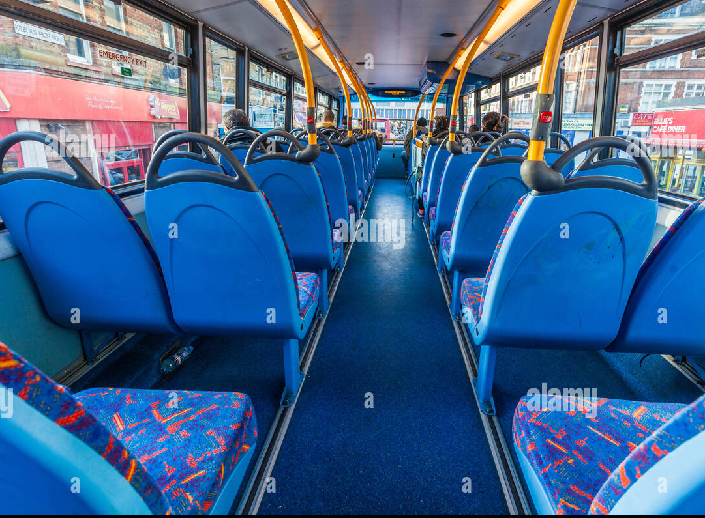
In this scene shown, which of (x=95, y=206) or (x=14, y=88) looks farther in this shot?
(x=14, y=88)

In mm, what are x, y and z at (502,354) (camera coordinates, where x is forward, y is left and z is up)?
(2735, -1015, -648)

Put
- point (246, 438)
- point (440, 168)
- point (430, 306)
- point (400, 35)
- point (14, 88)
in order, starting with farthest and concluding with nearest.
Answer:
point (400, 35) → point (440, 168) → point (430, 306) → point (14, 88) → point (246, 438)

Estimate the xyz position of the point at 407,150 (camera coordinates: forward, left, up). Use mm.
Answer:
(11684, -1591, 3075)

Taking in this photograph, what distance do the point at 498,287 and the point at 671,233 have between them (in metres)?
0.70

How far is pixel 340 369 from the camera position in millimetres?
2606

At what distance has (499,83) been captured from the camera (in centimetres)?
835

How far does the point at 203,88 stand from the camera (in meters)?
4.54

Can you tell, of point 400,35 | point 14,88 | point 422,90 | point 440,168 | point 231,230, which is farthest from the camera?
point 422,90

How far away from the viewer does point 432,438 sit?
6.55 ft

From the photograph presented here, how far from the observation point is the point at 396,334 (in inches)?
119

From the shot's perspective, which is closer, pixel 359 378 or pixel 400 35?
pixel 359 378

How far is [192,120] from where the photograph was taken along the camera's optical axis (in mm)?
4595

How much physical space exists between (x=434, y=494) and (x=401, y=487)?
138 mm

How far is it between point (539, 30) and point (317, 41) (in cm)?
313

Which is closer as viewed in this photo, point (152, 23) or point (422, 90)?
point (152, 23)

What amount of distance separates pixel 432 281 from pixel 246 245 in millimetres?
2701

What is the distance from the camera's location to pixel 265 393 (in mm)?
2364

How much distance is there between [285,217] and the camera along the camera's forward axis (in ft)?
9.53

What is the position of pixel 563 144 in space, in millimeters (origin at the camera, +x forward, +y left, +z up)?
(5609, -2937, 1591)

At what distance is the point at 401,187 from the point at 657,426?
10.1m

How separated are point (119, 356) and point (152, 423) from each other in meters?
1.80

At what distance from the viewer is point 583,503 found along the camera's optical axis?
94 cm
